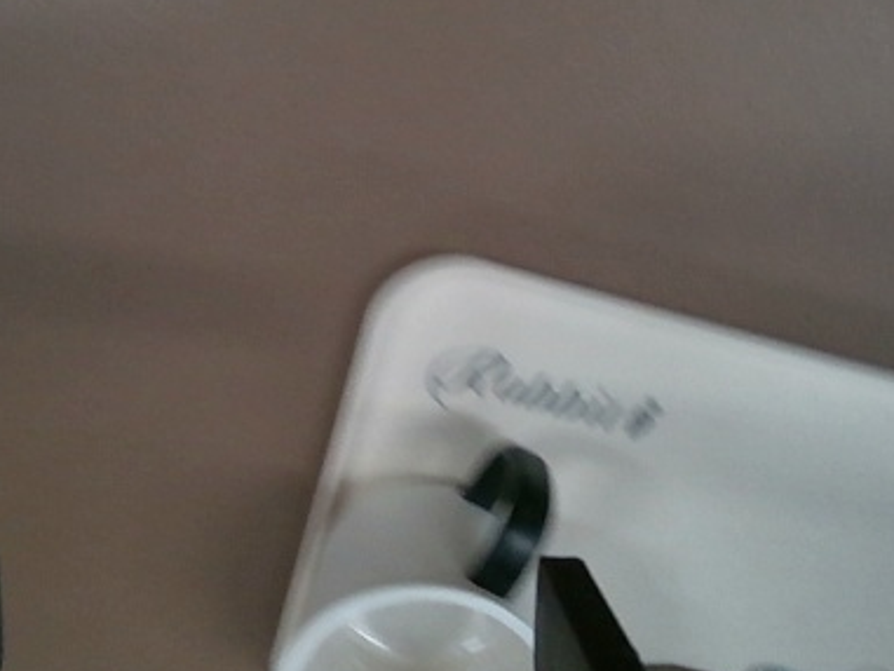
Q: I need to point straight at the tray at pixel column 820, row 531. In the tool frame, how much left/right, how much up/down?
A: 200 millimeters right / 57 millimeters down
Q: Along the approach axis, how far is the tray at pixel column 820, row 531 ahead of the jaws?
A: 178 millimeters
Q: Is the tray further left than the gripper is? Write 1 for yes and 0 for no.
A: 0
